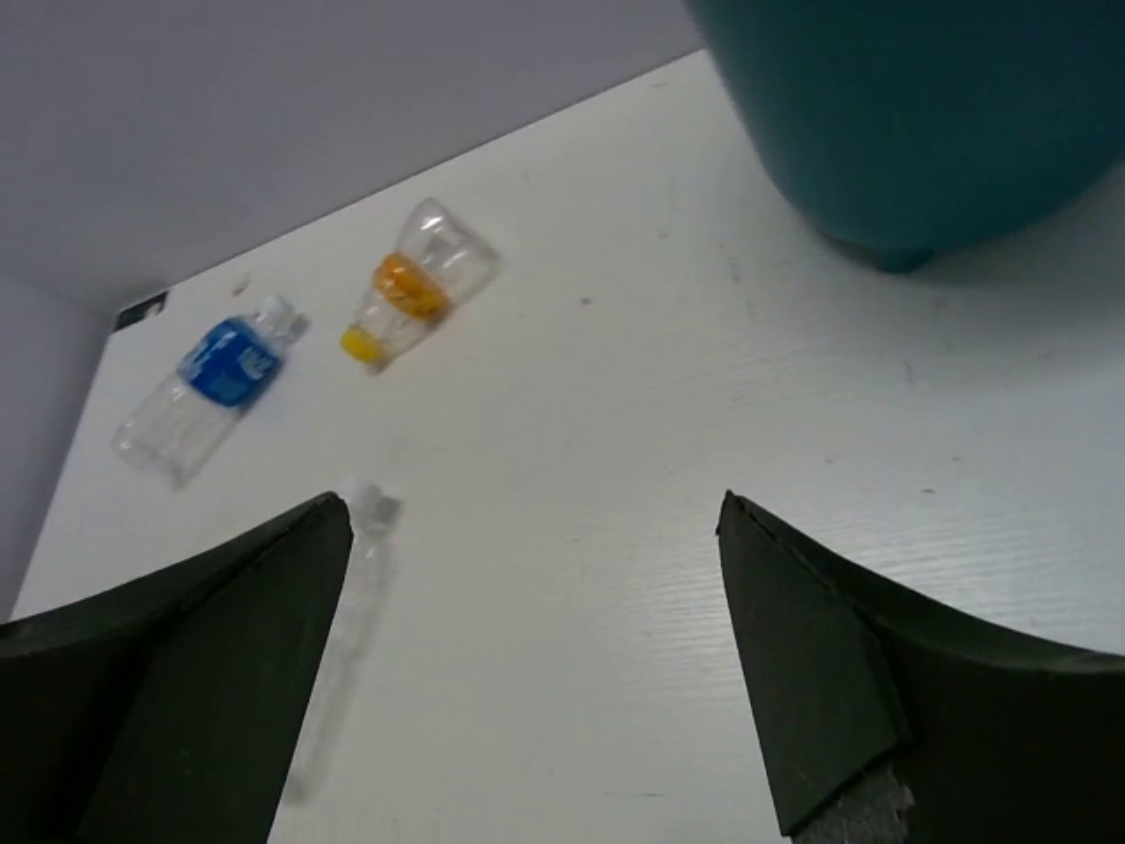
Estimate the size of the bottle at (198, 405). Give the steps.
Physical size ≈ 22.5 cm
Edges: (141, 467), (291, 307)
Apparent size = √((291 - 141)² + (467 - 307)²) = 219 px
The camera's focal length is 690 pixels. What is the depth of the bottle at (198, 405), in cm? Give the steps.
Distance from the camera = focal length × physical size / apparent size = 690 × 22.5 / 219 = 70.9 cm
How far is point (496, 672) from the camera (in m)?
0.428
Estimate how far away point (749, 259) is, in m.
0.455
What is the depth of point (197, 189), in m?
0.719
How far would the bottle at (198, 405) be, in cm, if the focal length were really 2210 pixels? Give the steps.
Distance from the camera = focal length × physical size / apparent size = 2210 × 22.5 / 219 = 227.1 cm
